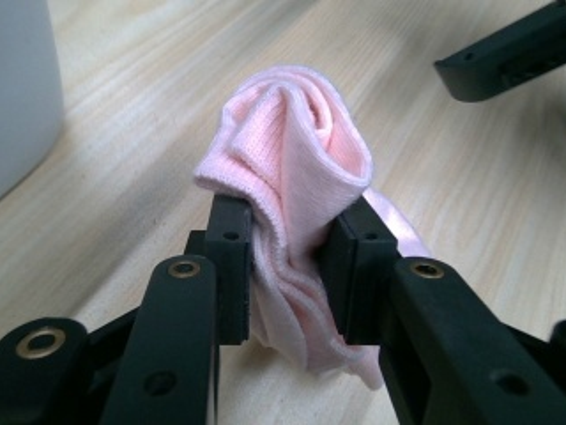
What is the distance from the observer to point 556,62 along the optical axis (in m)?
0.132

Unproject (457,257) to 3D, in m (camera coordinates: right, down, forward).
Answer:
(0.075, 0.019, 0.171)

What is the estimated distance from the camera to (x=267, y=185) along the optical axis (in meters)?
0.090

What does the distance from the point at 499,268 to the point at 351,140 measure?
12.4cm

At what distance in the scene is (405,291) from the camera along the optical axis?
0.066m

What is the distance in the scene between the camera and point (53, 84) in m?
0.110

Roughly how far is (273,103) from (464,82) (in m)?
0.089

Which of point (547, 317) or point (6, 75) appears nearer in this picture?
point (6, 75)

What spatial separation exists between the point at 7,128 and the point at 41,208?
0.031 metres

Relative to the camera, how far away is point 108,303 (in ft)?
0.389

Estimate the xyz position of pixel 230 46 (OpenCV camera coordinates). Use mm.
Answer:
(-24, -76, 174)

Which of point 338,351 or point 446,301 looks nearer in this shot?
point 446,301

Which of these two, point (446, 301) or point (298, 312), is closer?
point (446, 301)

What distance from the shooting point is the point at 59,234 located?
12.1 cm

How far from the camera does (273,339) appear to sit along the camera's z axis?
0.336ft

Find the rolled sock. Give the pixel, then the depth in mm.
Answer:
(294, 169), 87 mm

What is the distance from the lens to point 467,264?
0.563 ft

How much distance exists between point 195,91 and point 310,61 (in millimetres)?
62
